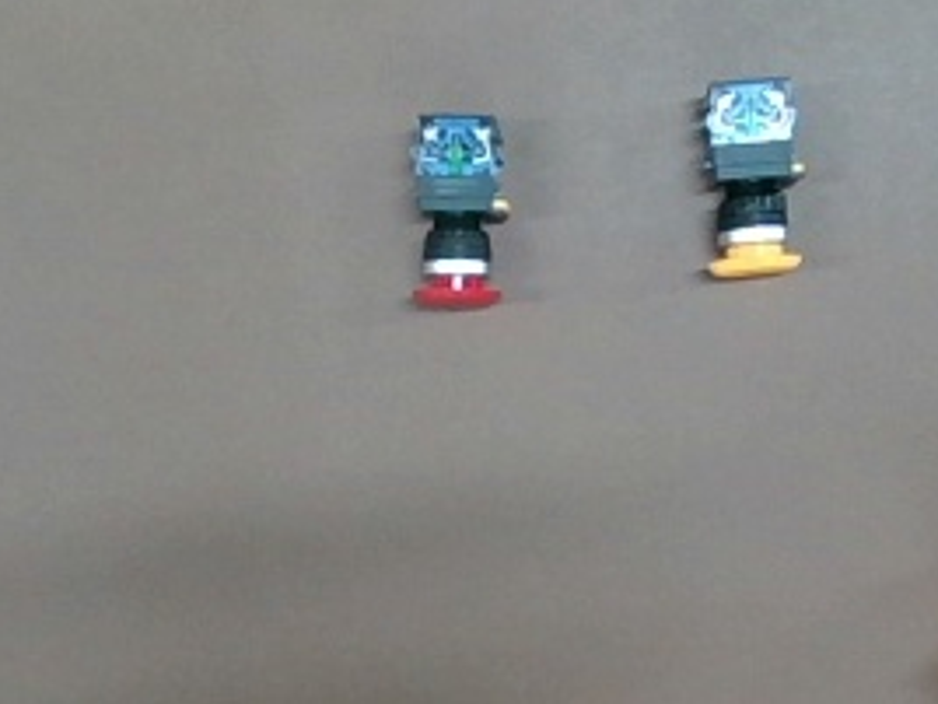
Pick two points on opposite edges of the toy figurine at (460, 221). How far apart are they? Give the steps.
True span ≈ 8.0 cm
Edge pixels: (460, 113), (460, 306)
Apparent span = 306 − 113 = 193 px
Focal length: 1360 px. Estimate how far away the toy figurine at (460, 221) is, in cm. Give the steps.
Distance = focal length × true span / apparent span = 1360 × 8.0 / 193 = 56.4 cm
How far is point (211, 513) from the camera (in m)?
0.633
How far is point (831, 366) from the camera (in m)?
0.598
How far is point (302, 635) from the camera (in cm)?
64.2
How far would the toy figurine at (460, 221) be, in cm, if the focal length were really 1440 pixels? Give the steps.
Distance = focal length × true span / apparent span = 1440 × 8.0 / 193 = 59.7 cm
